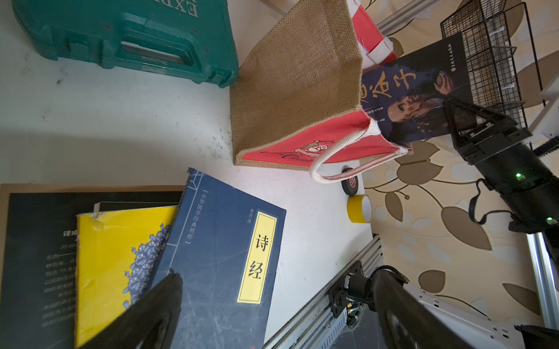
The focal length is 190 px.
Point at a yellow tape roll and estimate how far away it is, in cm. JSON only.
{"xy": [360, 210], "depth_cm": 62.0}
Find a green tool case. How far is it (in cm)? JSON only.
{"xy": [162, 37], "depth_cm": 26.8}
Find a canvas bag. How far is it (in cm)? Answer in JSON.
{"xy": [301, 124], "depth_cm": 27.1}
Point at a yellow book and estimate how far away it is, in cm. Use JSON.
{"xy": [121, 238], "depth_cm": 15.0}
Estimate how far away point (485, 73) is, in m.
0.53
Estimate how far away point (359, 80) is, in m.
0.22
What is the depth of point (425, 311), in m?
0.07
